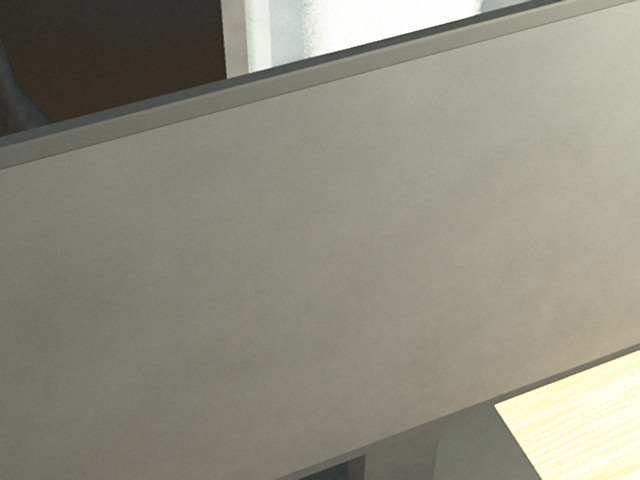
Need depth of the point at 473,322 from the camera. Answer in a sentence.
The distance from the camera to the point at 473,322 comes out to 0.601 m.
Need depth of the point at 319,427 from the camera. Answer in a sentence.
The distance from the camera to the point at 319,427 comes out to 0.612 m.
Need depth of the point at 218,70 from the camera. Answer in a sentence.
The distance from the camera to the point at 218,70 comes out to 1.119 m.
